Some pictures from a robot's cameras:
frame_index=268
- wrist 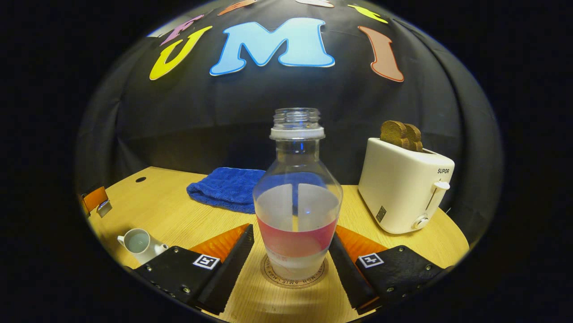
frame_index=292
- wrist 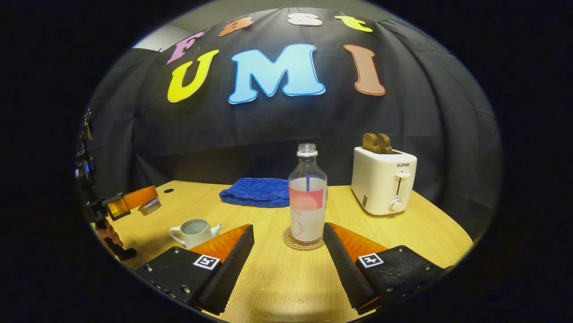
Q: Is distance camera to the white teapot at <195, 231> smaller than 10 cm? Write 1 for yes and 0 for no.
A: 0
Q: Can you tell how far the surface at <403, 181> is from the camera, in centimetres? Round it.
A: 23 cm
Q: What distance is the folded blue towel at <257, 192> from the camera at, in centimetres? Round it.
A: 40 cm
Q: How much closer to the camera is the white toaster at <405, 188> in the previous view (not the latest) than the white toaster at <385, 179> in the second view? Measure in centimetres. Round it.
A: 9 cm
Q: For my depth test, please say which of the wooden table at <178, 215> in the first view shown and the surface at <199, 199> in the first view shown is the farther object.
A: the surface at <199, 199> in the first view shown
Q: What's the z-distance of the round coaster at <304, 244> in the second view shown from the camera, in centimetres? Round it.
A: 21 cm
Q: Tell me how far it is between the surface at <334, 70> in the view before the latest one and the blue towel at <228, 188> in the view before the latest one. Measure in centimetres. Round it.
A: 42 cm
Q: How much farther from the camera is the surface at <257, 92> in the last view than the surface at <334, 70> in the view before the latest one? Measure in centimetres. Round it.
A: 16 cm
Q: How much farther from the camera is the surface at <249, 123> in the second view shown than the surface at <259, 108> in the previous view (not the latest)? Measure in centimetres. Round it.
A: 14 cm
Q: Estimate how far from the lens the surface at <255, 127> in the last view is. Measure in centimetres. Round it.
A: 47 cm
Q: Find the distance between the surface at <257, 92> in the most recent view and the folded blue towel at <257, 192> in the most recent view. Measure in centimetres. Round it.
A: 38 cm
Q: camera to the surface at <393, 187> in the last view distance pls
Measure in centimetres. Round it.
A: 24 cm
